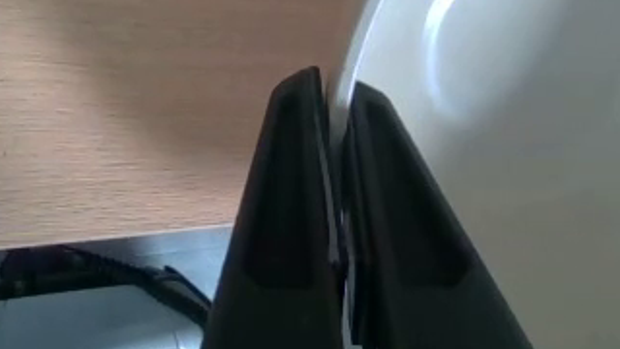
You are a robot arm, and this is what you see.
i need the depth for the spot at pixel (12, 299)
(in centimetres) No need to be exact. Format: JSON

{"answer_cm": 70}

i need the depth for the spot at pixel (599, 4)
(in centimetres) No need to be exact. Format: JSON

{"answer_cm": 17}

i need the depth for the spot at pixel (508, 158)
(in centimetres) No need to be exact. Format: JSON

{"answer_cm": 18}

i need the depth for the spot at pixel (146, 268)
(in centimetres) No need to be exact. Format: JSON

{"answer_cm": 81}

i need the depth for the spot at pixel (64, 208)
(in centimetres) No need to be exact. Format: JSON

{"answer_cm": 14}

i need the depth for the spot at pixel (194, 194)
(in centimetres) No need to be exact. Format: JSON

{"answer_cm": 16}

